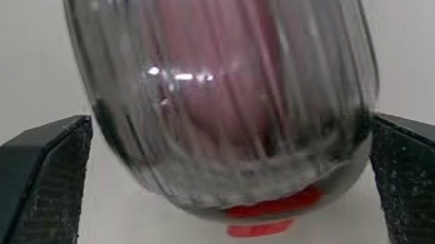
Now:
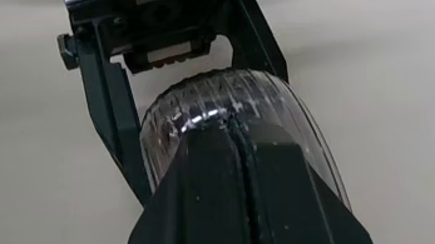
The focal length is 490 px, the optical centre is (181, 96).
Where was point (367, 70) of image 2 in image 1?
out of view
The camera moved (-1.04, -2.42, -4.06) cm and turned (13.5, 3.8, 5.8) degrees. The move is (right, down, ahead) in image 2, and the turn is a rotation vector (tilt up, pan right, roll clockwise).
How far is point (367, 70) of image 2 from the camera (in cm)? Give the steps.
Same point in image 1: out of view, so can't triangulate
Depth ≈ 25.1 cm
